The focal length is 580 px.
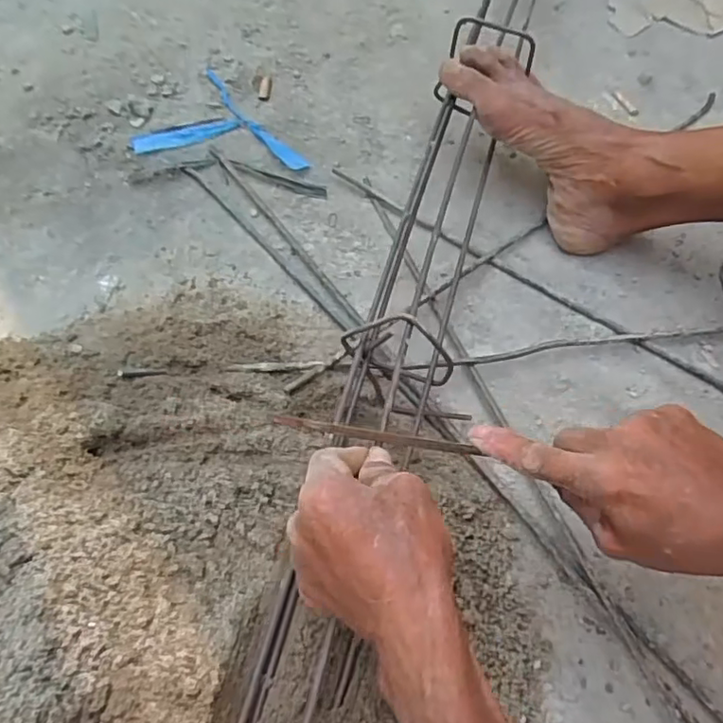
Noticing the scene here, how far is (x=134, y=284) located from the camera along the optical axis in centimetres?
55.9

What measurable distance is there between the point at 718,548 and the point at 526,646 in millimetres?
178

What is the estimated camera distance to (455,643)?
0.820ft

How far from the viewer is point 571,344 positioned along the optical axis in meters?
0.494

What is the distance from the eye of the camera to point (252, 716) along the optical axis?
34.6 cm

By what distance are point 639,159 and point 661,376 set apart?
18.4cm

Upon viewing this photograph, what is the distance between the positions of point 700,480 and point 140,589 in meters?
0.313

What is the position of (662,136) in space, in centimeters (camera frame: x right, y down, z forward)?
(24.5, -18.2, 45.6)

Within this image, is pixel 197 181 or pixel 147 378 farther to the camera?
pixel 197 181

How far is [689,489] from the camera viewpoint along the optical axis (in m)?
0.272

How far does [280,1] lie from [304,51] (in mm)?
102

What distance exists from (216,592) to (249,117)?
0.502 meters

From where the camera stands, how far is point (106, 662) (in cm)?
31.5

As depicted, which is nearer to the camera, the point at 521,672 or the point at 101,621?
the point at 101,621

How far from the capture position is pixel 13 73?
699 millimetres

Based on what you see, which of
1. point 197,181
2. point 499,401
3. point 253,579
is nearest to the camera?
point 253,579

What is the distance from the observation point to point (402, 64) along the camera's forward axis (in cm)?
69.1

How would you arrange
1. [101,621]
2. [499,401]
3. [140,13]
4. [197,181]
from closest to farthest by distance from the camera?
1. [101,621]
2. [499,401]
3. [197,181]
4. [140,13]

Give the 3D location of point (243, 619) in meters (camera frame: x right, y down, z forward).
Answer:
(-0.069, 0.155, 0.356)

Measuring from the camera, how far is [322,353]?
1.663 feet

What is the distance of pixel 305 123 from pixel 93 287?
0.918ft

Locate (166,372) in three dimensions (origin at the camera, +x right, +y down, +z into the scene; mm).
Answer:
(-157, 9, 492)
